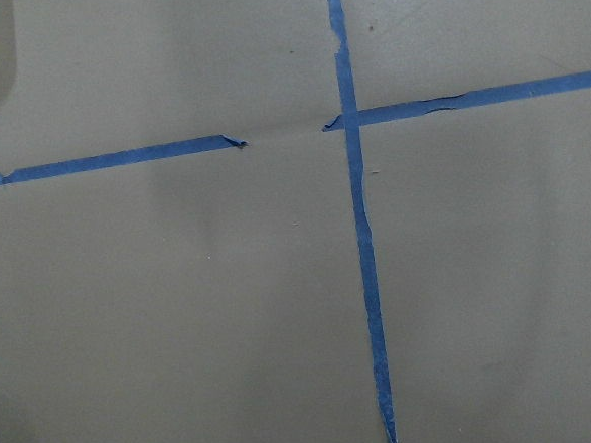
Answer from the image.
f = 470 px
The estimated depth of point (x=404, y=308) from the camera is 307 millimetres.
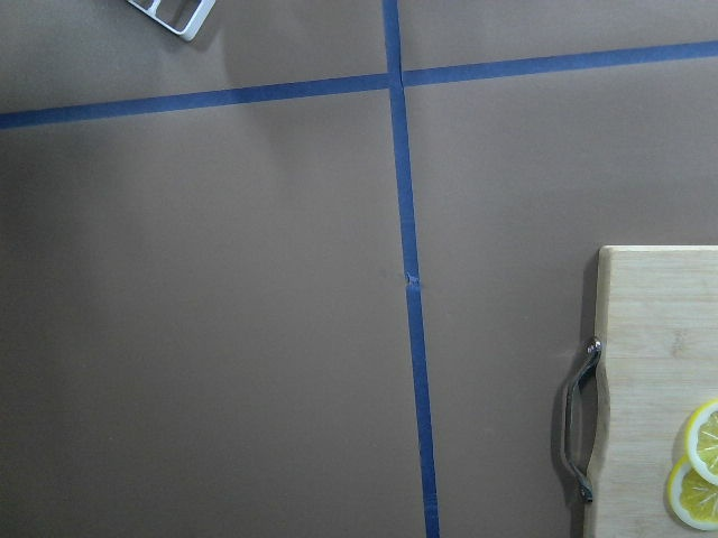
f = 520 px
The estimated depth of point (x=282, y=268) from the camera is 366 millimetres.
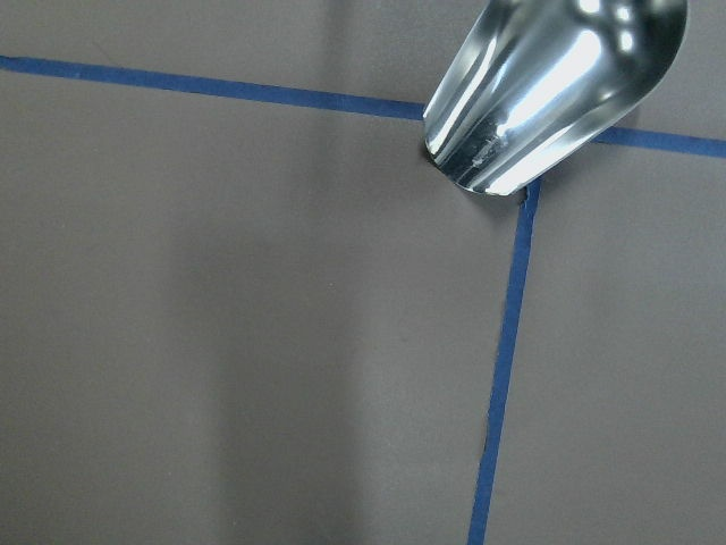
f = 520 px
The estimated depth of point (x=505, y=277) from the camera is 320 millimetres.
